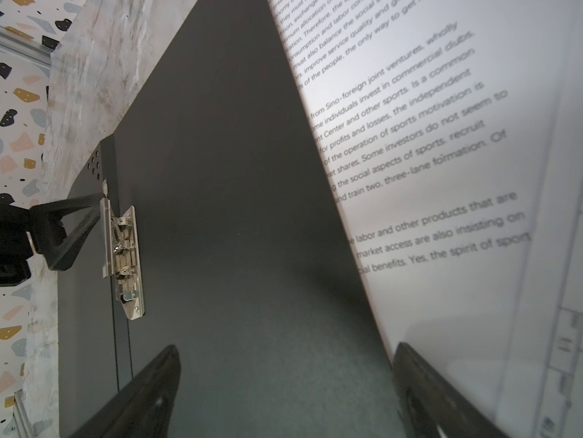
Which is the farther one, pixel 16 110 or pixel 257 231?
pixel 16 110

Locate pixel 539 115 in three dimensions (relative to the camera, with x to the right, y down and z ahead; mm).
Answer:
(77, -30, 78)

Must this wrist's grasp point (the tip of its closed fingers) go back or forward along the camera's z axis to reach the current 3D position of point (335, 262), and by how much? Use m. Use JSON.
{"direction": "forward", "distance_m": 0.019}

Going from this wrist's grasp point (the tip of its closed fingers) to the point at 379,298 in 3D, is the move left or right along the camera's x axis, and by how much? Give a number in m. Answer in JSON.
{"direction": "right", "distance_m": 0.039}

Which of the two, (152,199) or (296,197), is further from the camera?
(152,199)

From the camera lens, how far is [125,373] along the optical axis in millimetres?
231

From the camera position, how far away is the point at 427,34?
0.097 meters

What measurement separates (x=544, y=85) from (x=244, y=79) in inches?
5.58

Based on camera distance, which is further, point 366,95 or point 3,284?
point 3,284

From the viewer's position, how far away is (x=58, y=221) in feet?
0.814

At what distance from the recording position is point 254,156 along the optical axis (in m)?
0.147

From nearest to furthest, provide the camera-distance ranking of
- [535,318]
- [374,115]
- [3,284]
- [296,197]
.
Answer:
[535,318]
[374,115]
[296,197]
[3,284]

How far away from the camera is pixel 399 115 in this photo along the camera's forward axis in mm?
102

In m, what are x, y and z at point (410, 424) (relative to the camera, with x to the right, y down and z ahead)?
(0.040, 0.065, 0.084)

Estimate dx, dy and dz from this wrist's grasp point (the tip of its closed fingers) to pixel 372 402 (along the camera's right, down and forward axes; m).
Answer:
(0.036, 0.020, 0.006)

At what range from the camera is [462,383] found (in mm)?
85

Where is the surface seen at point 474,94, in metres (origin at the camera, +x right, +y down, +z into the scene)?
(0.065, -0.041, 0.087)

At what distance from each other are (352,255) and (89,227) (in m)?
0.255

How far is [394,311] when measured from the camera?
0.323 ft

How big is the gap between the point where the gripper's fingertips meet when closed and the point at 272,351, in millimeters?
41

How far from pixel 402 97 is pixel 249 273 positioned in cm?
11.3

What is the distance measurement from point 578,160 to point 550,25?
0.134 ft

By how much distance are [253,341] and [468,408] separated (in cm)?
10.3

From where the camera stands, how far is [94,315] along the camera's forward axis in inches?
11.08

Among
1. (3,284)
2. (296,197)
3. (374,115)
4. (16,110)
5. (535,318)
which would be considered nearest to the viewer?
(535,318)

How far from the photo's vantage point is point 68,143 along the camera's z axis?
1.333 ft

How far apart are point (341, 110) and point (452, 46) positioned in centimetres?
4.6
